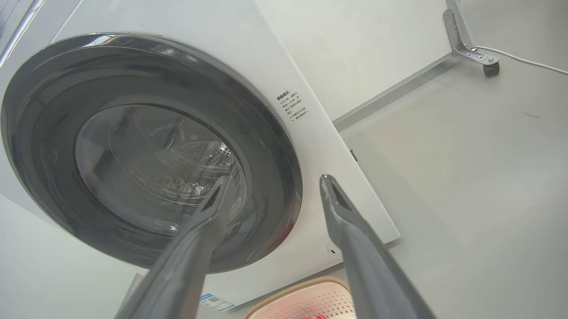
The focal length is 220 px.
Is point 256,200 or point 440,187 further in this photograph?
point 440,187

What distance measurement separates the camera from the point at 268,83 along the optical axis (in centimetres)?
32.2

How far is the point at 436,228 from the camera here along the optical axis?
1.776 ft

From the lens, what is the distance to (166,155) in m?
0.428

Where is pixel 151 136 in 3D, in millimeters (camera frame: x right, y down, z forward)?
(-244, -73, 398)

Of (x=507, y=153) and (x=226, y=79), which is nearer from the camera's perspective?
(x=226, y=79)

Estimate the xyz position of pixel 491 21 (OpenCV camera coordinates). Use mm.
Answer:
(987, -739, 973)

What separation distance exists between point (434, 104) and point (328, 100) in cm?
43.2

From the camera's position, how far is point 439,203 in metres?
0.582

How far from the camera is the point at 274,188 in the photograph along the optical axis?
1.264 feet

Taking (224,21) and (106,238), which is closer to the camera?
(224,21)

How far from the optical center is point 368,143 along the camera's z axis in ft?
3.139

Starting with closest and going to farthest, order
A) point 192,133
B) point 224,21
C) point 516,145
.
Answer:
1. point 224,21
2. point 192,133
3. point 516,145

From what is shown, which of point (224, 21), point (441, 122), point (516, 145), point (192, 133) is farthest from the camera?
point (441, 122)

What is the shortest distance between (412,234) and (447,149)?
319 millimetres

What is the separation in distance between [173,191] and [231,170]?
0.499ft

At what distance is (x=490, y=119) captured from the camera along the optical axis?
0.653 metres

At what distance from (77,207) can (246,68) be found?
16.65 inches

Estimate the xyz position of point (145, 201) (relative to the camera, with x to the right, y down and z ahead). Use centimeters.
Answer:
(-30.3, 5.6, 47.4)

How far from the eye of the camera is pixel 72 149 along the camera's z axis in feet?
1.173

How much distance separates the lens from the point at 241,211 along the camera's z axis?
0.448 metres

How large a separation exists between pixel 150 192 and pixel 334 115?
0.862 m

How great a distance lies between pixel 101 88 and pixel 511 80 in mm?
1115
